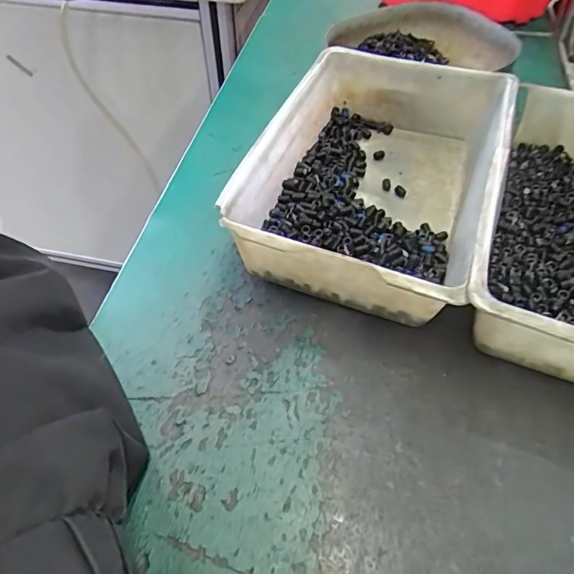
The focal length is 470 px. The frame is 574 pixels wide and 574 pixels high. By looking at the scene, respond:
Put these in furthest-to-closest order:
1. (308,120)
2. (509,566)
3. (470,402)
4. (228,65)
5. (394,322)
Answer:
1. (228,65)
2. (308,120)
3. (394,322)
4. (470,402)
5. (509,566)

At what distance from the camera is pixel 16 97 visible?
2.484 ft

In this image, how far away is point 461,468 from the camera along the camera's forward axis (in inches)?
8.57

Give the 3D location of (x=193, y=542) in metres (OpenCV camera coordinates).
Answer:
(-0.040, 0.110, 0.204)

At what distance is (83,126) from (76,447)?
0.716 meters

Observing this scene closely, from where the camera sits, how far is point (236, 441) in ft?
0.756

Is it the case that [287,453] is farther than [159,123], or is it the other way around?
[159,123]

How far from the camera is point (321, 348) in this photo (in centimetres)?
26.0

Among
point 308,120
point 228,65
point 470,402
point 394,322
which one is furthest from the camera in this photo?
point 228,65

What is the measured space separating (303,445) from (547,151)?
0.260 meters

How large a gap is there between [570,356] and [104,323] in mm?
243

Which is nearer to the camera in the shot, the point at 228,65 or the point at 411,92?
the point at 411,92

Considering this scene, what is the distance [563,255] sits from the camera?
27.4cm

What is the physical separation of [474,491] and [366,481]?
48 millimetres

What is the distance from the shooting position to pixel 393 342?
10.29 inches

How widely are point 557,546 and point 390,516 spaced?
0.225 feet

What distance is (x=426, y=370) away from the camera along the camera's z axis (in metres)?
0.250

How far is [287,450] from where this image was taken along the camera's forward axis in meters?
0.227

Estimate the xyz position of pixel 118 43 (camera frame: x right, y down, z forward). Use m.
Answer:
(-0.236, -0.339, 0.662)

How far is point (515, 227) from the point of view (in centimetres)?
28.2

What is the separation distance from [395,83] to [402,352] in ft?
0.681

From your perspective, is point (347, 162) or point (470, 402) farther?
point (347, 162)

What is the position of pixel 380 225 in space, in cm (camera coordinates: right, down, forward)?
(5.9, -3.8, 29.8)
